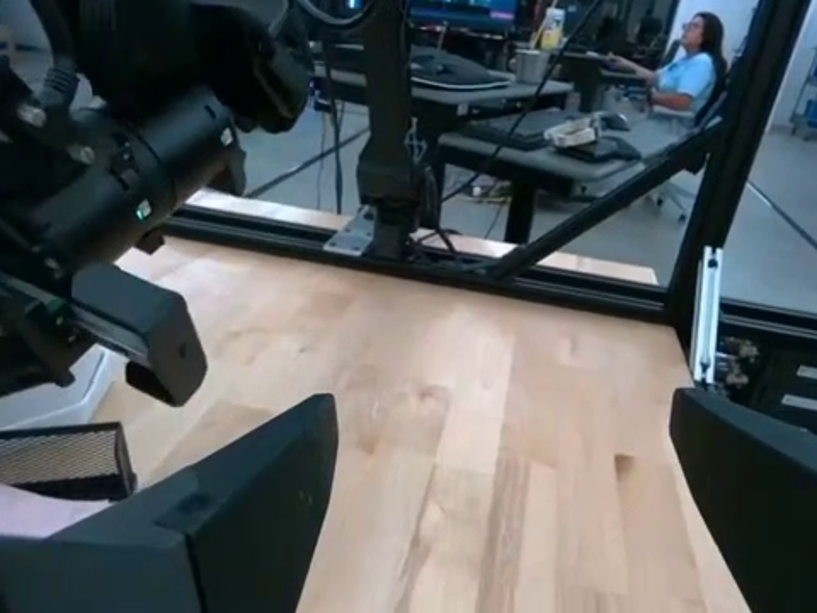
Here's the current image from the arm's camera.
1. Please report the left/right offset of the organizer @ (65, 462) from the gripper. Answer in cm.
Just about 25.3 cm left.
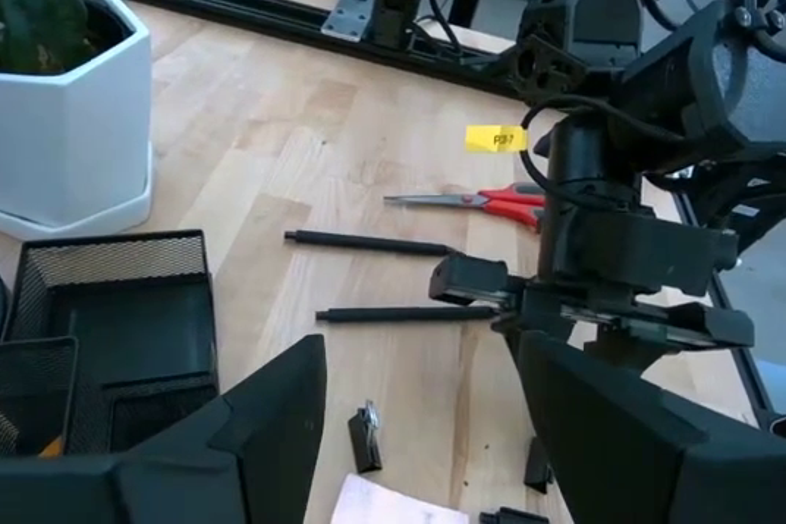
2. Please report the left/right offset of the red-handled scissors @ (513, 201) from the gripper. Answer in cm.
Just about 12.0 cm right.
